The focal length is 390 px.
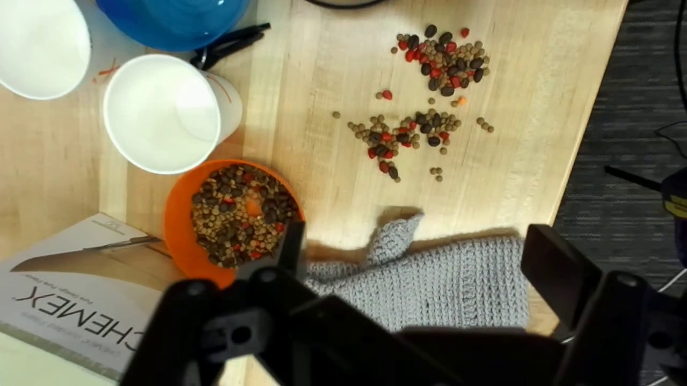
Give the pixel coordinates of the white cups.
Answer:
[161,113]

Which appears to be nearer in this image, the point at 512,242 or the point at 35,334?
the point at 35,334

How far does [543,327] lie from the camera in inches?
15.12

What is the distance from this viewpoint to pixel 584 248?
142.0 cm

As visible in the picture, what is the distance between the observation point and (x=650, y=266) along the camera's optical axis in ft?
4.651

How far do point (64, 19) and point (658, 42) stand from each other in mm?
1546

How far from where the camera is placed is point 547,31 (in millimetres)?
313

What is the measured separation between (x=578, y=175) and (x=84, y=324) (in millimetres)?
1470

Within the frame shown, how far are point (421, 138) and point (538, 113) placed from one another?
3.90 inches

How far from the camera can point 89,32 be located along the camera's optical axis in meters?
0.247

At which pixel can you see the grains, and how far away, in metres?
(453,70), 0.322 metres

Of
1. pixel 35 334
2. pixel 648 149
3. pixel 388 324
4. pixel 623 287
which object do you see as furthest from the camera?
pixel 648 149

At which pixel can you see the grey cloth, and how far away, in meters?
[440, 287], 0.372 meters

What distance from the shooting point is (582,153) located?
4.364 feet

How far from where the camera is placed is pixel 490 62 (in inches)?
12.72

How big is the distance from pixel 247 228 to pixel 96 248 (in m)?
0.124

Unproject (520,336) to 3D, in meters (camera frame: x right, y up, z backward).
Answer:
(0.042, -0.034, -0.093)

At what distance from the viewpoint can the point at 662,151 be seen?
131.4 centimetres

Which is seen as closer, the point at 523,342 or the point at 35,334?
the point at 523,342

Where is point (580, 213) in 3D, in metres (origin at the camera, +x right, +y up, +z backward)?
(0.832, -0.072, -1.385)
